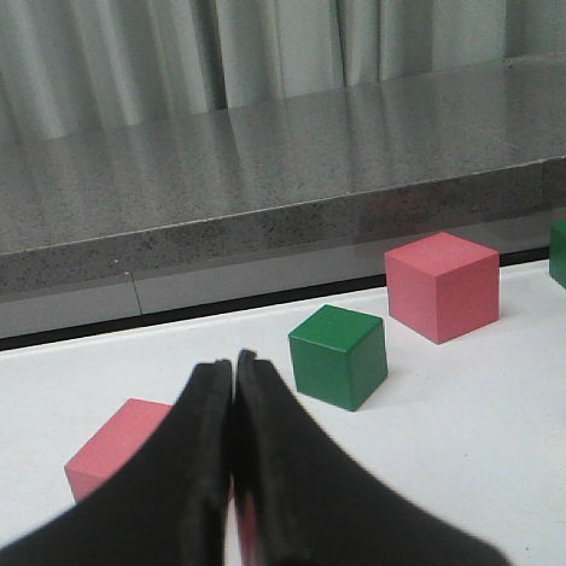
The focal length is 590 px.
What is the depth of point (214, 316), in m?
0.551
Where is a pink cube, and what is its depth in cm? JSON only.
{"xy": [442, 276], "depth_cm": 43.5}
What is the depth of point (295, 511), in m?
0.063
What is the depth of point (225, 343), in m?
0.507
